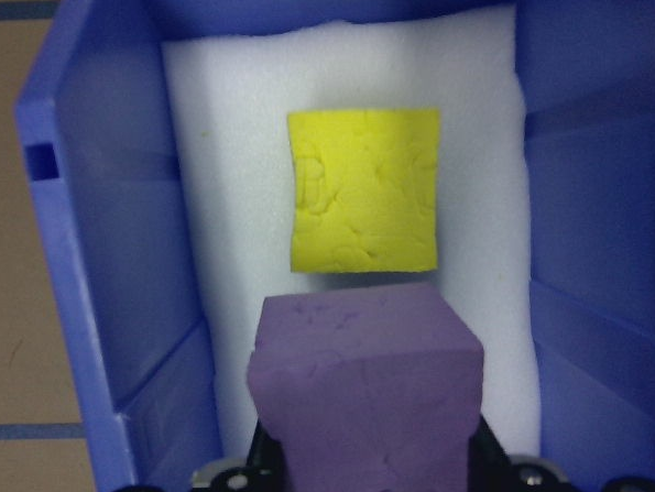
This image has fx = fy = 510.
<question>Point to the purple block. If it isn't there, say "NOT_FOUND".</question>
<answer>[366, 396]</answer>
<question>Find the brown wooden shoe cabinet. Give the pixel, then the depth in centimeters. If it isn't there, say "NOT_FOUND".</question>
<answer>NOT_FOUND</answer>
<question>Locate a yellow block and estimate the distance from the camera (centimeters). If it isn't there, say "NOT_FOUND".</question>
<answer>[363, 188], 20.1 cm</answer>
